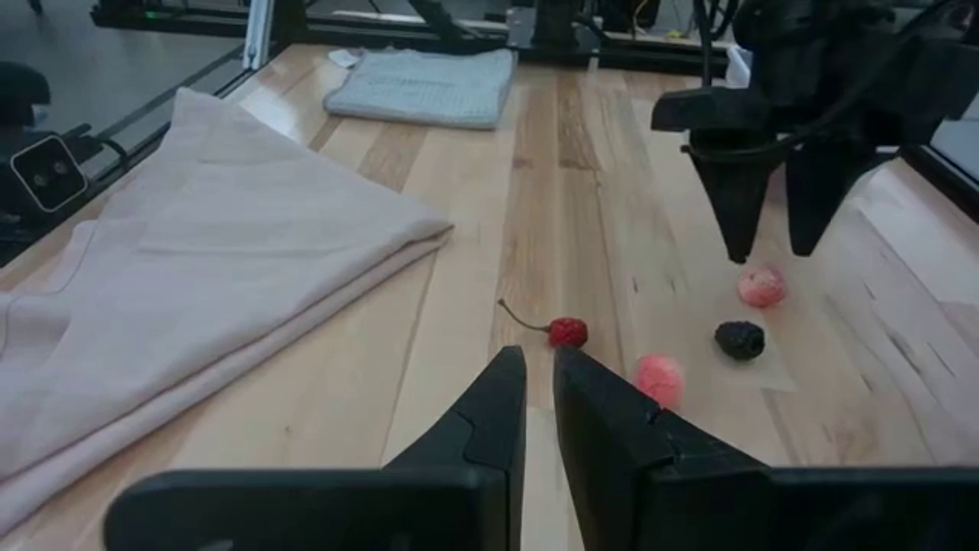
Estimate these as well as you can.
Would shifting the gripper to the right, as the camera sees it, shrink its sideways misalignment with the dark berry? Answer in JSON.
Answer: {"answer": "yes"}
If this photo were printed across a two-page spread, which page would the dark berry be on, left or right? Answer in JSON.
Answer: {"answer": "right"}
